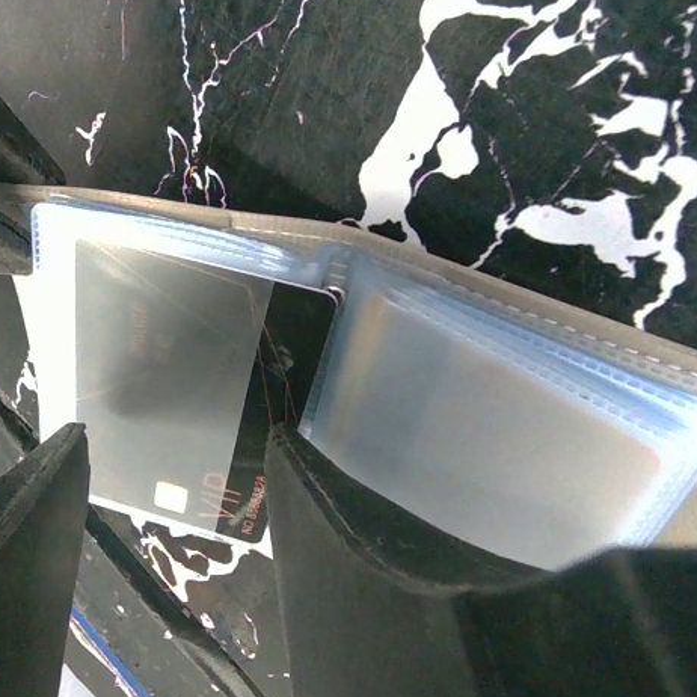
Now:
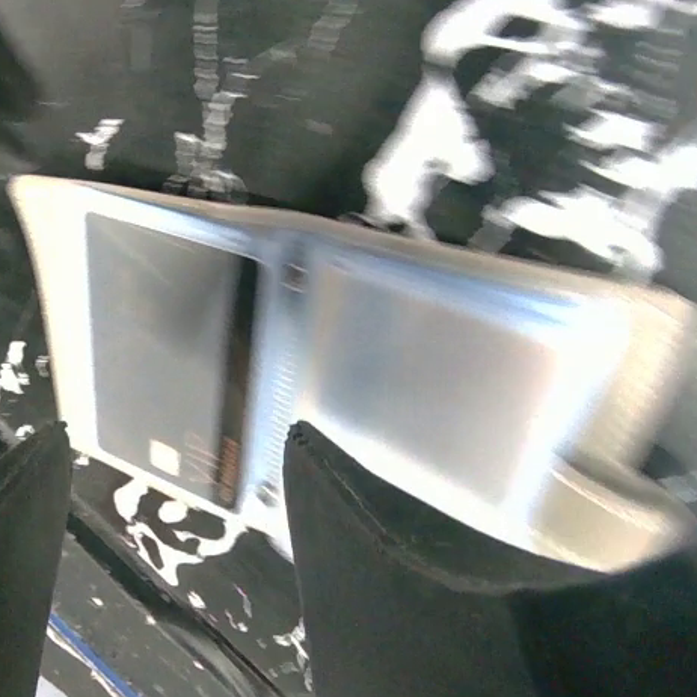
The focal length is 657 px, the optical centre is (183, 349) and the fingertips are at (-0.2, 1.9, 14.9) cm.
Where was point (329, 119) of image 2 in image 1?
[310, 107]
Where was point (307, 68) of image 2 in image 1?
[287, 50]
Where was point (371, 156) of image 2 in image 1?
[357, 148]
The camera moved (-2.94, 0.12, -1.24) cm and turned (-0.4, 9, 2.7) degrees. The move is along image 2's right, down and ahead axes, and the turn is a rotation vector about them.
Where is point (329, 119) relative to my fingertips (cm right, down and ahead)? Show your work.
In image 1: (310, 107)
Lens distortion: small
With the camera's turn undone = (310, 107) rotated by (0.4, -9, -2.7) degrees = (194, 103)
Disparity in x = 194 − 329 = -135 px
Pixels from centre = 194 − 183 = 11 px
Depth = (focal length × move right − pixels from centre × move ahead) ÷ disparity = (657 × (-2.94) − 11 × (-1.24)) ÷ (-135) = (-1931.58 − (-13.64)) ÷ (-135) = -1917.94 ÷ (-135) = 14.2 cm
Right of the camera = (x − centre x) × depth ÷ focal length = (329 − 183) × 14.2 ÷ 657 = 3.2 cm
Down from the camera = (y − centre y) × depth ÷ focal length = (119 − 349) × 14.2 ÷ 657 = -5.0 cm
From the fingertips = (right, down, depth) − fingertips = (3.2, -5.0, 14.2) − (-0.2, 1.9, 14.9) = (3.4, -6.9, -0.7) cm
Would the fingertips close on that exact spot? no
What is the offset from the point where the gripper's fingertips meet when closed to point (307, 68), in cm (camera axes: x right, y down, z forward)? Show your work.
In image 1: (287, 50)
Lens distortion: small
With the camera's turn undone = (287, 50) rotated by (0.4, -9, -2.7) degrees = (169, 46)
Disparity in x = 169 − 307 = -138 px
Pixels from centre = 169 − 183 = -14 px
Depth = (focal length × move right − pixels from centre × move ahead) ÷ disparity = (657 × (-2.94) − (-14) × (-1.24)) ÷ (-138) = (-1931.58 − 17.36) ÷ (-138) = -1948.94 ÷ (-138) = 14.1 cm
Right of the camera = (x − centre x) × depth ÷ focal length = (307 − 183) × 14.1 ÷ 657 = 2.7 cm
Down from the camera = (y − centre y) × depth ÷ focal length = (68 − 349) × 14.1 ÷ 657 = -6.0 cm
From the fingertips = (right, down, depth) − fingertips = (2.7, -6.0, 14.1) − (-0.2, 1.9, 14.9) = (2.9, -7.9, -0.8) cm
Would the fingertips close on that exact spot? no
